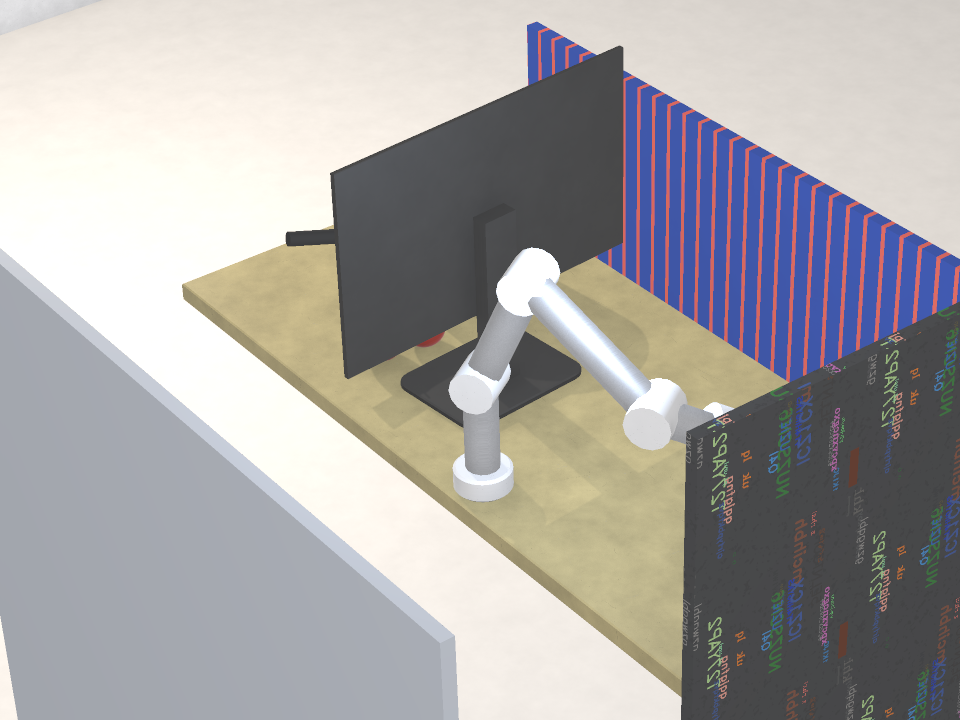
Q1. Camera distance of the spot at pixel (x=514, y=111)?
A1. 3.49 m.

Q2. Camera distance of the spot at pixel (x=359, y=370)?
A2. 3.50 m.

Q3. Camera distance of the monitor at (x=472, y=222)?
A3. 3.53 m.

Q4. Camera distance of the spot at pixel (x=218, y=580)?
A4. 3.24 m.

